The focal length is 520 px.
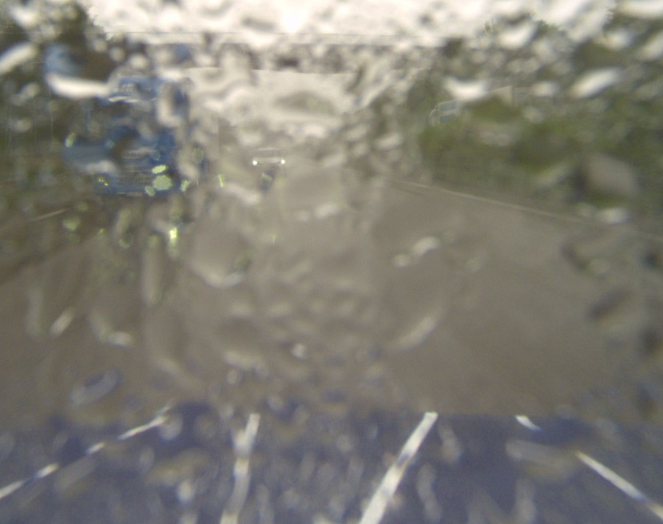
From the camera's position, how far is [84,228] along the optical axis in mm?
10986

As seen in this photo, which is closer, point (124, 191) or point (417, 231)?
point (417, 231)

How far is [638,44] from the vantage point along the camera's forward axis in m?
45.1

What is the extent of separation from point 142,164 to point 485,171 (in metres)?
10.7

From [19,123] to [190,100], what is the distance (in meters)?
11.0

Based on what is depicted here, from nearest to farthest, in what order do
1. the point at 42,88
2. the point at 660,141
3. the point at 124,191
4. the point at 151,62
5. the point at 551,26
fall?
the point at 660,141, the point at 124,191, the point at 42,88, the point at 151,62, the point at 551,26

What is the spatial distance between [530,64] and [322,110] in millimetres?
66171

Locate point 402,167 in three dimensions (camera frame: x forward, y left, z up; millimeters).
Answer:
(25189, -3206, 4580)

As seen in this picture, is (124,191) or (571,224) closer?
(571,224)

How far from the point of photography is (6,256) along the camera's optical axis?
318 inches

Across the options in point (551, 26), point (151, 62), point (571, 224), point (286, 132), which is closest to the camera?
point (286, 132)

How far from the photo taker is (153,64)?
39436 mm

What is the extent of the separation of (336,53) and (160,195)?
36.4 metres

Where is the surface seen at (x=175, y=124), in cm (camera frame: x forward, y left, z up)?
(1393, 449, 384)

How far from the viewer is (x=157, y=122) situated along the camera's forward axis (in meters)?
15.7

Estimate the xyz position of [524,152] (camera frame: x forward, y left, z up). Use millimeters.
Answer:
(15581, -5403, 3221)

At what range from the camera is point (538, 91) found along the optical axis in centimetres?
3024

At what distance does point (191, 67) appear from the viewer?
45.7 metres

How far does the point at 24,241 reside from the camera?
9.44 meters

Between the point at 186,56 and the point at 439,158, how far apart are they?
95.4 feet

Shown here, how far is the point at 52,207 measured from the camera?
49.5 ft

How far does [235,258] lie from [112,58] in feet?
130

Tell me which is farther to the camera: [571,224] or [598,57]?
[598,57]
